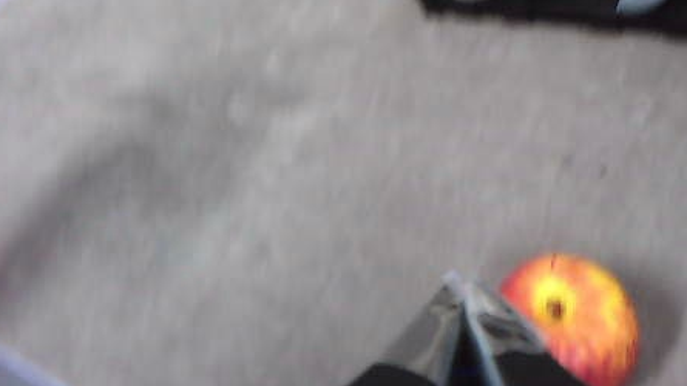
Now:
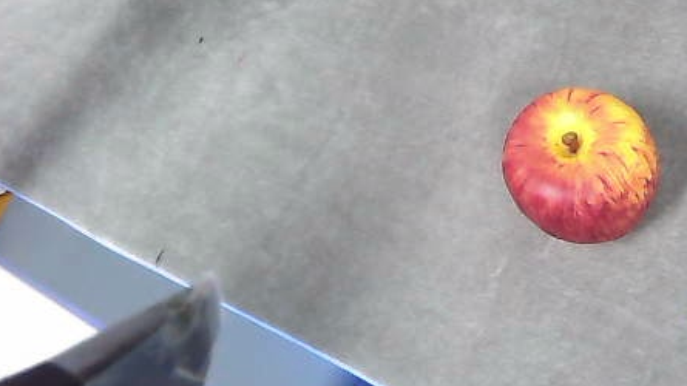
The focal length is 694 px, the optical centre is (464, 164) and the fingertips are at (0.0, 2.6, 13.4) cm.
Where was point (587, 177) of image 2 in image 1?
[572, 341]
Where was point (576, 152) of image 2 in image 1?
[560, 317]
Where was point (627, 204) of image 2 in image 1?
[610, 369]
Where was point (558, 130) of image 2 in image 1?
[542, 296]
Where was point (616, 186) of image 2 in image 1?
[600, 351]
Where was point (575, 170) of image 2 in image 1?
[560, 334]
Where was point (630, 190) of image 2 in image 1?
[613, 356]
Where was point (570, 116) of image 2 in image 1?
[554, 283]
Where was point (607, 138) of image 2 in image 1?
[589, 305]
